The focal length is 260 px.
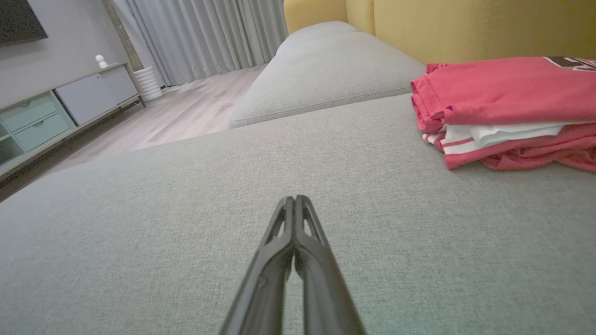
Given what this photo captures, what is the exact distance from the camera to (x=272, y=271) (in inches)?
2.73

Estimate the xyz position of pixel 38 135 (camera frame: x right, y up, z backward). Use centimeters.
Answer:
(-187.0, 23.2, -175.9)

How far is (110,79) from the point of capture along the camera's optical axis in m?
2.486

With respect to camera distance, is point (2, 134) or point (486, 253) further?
point (2, 134)

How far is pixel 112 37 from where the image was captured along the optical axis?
3.025 m

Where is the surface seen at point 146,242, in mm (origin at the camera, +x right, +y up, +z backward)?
(-147, -72, -239)

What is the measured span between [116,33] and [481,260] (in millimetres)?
3857

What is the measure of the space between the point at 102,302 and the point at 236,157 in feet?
0.675

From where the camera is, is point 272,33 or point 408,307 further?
point 272,33

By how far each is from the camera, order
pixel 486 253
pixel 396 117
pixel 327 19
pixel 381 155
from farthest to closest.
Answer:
pixel 327 19, pixel 396 117, pixel 381 155, pixel 486 253

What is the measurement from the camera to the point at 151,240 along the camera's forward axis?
0.788 feet

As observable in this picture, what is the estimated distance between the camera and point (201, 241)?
224mm

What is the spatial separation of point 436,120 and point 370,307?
195mm

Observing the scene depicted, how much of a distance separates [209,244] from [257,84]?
0.730m

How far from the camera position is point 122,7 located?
3274mm

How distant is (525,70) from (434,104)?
0.094m

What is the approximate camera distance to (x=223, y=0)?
10.912 feet

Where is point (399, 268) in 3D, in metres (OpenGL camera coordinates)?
(0.069, -0.068, -0.170)

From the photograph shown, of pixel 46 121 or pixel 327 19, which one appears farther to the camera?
pixel 327 19

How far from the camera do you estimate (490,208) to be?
194mm

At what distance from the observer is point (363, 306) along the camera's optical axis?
0.156m

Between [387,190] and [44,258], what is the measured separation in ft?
1.194

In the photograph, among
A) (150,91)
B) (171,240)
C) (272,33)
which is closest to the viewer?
(171,240)
